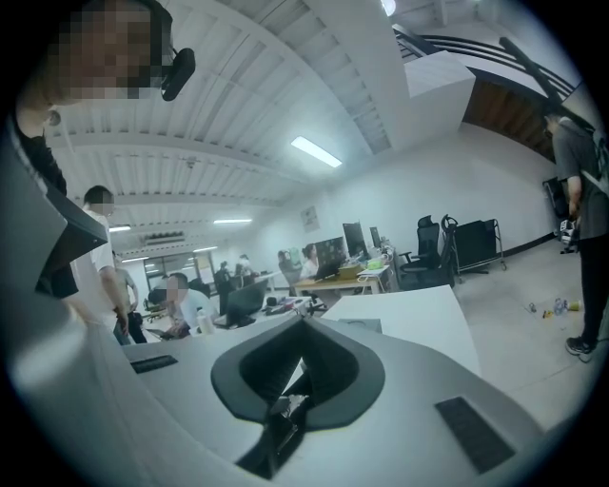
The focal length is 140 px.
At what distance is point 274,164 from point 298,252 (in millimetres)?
2079

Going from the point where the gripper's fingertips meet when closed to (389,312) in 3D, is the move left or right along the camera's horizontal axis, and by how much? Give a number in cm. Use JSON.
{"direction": "right", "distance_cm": 43.7}

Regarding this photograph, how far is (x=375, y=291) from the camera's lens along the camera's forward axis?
1235mm

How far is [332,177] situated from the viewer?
3.930m

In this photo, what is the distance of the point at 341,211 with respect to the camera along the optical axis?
3.879 metres

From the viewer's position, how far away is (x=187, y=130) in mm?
1508

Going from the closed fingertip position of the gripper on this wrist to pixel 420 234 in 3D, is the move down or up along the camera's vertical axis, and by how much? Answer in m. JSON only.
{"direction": "up", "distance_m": 0.262}

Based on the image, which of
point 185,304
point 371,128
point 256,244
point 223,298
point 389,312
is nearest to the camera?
point 389,312

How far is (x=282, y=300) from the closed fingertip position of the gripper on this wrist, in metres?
1.291

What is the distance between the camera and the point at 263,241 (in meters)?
5.738

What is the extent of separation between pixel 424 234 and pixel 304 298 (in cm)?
273.5

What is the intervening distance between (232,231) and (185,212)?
1950 mm

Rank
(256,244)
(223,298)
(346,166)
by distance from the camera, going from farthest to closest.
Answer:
(256,244), (346,166), (223,298)

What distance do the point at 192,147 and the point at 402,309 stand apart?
3.105 metres

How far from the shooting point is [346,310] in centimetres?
76.1

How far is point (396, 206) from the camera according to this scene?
10.015 ft

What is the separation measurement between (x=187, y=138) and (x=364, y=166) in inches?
156.05

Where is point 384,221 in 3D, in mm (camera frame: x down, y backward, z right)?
(-584, -3250, 2095)

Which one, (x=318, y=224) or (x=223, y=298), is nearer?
(x=223, y=298)

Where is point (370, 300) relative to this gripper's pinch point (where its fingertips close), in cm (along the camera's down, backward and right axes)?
(28.8, -69.4, 43.8)

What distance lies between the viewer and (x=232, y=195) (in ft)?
13.083

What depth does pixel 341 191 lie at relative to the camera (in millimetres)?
3822

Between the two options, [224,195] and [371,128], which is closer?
[371,128]

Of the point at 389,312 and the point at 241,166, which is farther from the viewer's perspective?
the point at 241,166

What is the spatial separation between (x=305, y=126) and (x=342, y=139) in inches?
38.98

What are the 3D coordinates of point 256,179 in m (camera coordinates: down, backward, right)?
(-1.740, -3.545, -1.171)

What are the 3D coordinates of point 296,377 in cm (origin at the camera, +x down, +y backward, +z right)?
(41.2, -35.3, -1.3)
